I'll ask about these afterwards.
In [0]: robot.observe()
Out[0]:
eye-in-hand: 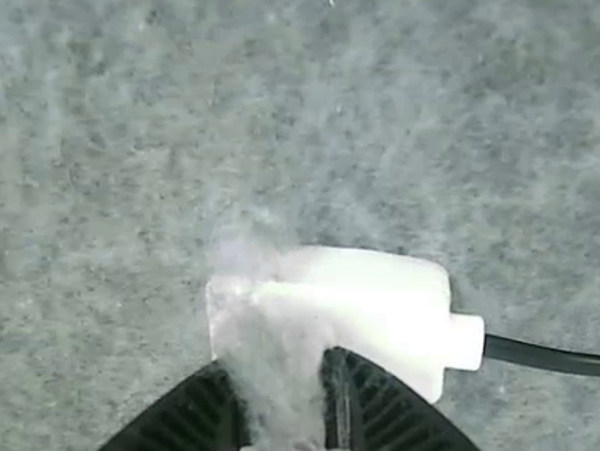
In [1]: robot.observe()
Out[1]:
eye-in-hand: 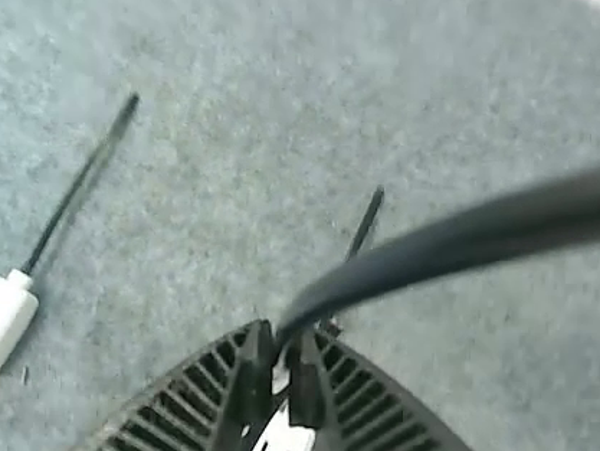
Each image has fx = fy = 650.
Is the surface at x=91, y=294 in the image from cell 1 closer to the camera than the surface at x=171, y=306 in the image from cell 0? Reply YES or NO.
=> NO.
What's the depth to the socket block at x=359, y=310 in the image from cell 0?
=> About 0.132 meters.
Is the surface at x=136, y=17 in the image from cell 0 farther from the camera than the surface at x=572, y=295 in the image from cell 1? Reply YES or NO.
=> NO.
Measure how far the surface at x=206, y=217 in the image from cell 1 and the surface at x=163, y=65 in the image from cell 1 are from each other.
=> About 0.109 meters.
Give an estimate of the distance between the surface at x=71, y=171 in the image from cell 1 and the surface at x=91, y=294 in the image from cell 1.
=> About 0.078 meters.
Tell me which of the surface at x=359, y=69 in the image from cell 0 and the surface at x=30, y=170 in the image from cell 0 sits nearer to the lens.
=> The surface at x=359, y=69 in the image from cell 0.
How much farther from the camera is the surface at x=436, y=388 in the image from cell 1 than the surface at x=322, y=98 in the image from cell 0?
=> 0.197 meters.
